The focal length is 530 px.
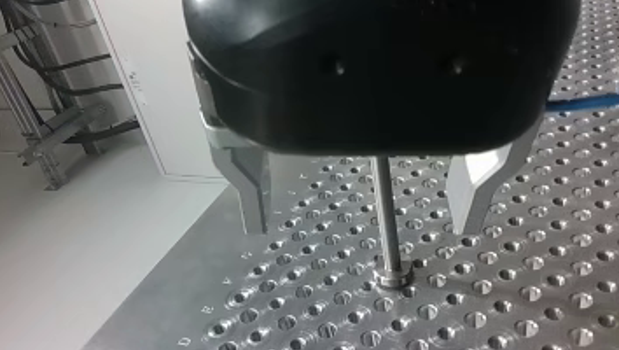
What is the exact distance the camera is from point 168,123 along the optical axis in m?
1.682

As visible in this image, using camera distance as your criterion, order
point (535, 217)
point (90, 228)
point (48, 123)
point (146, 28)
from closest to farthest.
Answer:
point (535, 217), point (146, 28), point (90, 228), point (48, 123)

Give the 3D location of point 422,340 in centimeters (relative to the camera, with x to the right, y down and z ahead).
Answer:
(4.7, 6.9, 21.9)

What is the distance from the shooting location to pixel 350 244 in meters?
0.281

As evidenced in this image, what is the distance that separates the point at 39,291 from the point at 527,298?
4.893 ft

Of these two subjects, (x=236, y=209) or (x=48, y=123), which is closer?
(x=236, y=209)

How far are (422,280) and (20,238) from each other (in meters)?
1.740

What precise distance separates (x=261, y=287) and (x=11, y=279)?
1514 millimetres

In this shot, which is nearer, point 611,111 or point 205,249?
point 205,249

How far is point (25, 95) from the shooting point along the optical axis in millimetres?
1851

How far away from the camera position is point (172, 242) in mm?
1517

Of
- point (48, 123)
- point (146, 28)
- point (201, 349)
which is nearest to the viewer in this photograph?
point (201, 349)

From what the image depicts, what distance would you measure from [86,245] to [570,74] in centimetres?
149.0

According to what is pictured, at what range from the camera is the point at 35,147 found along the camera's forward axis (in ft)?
5.974

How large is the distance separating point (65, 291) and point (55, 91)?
2.835ft

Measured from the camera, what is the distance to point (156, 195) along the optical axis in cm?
175.2

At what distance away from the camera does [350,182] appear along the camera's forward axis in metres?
0.333

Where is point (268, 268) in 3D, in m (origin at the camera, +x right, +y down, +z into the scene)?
(-0.021, 0.049, 0.277)

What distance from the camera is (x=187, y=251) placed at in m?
0.302

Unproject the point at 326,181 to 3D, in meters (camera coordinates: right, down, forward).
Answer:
(0.011, 0.004, 0.339)

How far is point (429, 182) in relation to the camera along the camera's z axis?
31.8cm

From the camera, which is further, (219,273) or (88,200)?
(88,200)

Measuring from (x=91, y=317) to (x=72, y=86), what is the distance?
3.341 feet
